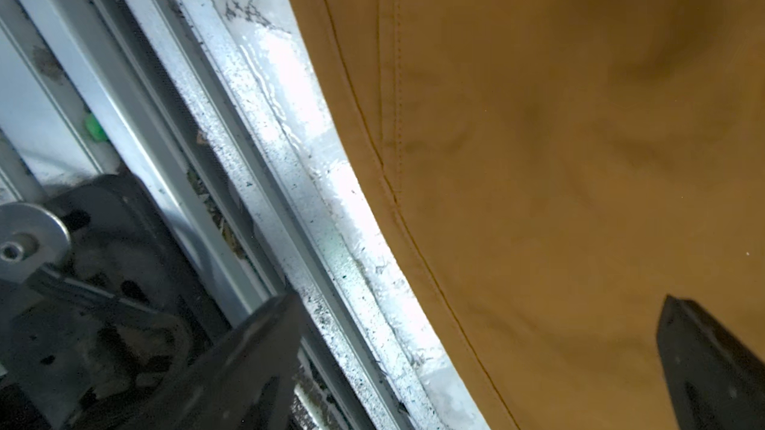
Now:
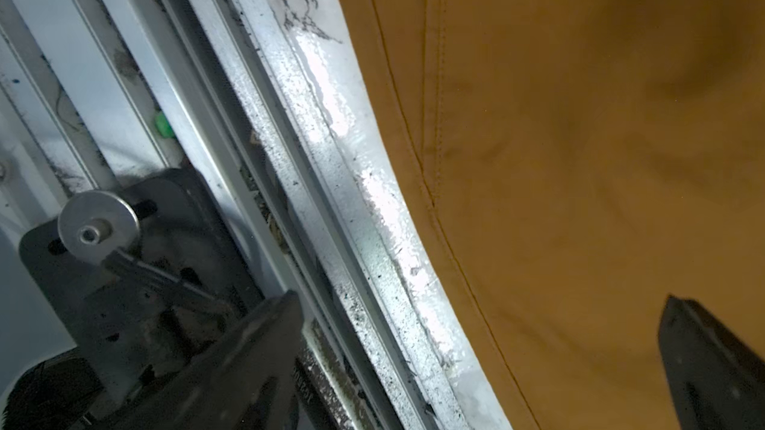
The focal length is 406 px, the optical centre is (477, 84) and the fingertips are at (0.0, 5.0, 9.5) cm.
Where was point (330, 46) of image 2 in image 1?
[278, 36]
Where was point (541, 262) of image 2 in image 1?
[509, 254]
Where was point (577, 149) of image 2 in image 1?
[543, 137]
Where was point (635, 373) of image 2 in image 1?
[606, 358]
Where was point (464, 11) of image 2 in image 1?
out of view
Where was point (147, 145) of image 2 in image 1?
[77, 150]
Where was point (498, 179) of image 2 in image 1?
[462, 171]
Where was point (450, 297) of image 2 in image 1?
[417, 294]
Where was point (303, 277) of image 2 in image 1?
[262, 283]
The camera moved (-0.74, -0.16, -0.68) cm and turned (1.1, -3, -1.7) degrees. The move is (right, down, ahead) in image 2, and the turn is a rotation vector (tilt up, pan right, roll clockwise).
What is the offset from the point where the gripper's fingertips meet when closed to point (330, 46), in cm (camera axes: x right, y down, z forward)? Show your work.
Same point in image 1: (278, 36)
Lens distortion: small
With the camera's turn undone = (278, 36) rotated by (-1.1, 3, 1.7) degrees = (305, 40)
Parallax in x = 305 - 330 = -25 px
Pixels from centre = 305 - 477 = -172 px
Depth = (focal length × move right - pixels from centre × move ahead) / parallax = (406 × (-0.74) - (-172) × (-0.68)) / (-25) = (-300.44 - 116.96) / (-25) = -417.4 / (-25) = 16.7 cm
Right of the camera = (x - centre x) × depth / focal length = (330 - 477) × 16.7 / 406 = -6.0 cm
Down from the camera = (y - centre y) × depth / focal length = (46 - 84) × 16.7 / 406 = -1.6 cm
From the fingertips = (right, down, depth) - fingertips = (-6.0, -1.6, 16.7) - (0.0, 5.0, 9.5) = (-6.0, -6.6, 7.2) cm
Would the fingertips close on that exact spot? no
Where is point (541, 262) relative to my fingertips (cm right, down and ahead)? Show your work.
Same point in image 1: (509, 254)
Lens distortion: small
With the camera's turn undone = (509, 254) rotated by (-1.1, 3, 1.7) degrees = (526, 265)
Parallax in x = 526 - 541 = -15 px
Pixels from centre = 526 - 477 = 49 px
Depth = (focal length × move right - pixels from centre × move ahead) / parallax = (406 × (-0.74) - 49 × (-0.68)) / (-15) = (-300.44 - (-33.32)) / (-15) = -267.12 / (-15) = 17.8 cm
Right of the camera ≈ 2.8 cm
Down from the camera ≈ 7.3 cm
From the fingertips = (right, down, depth) - fingertips = (2.8, 7.3, 17.8) - (0.0, 5.0, 9.5) = (2.8, 2.3, 8.3) cm
Would the fingertips close on that exact spot? no
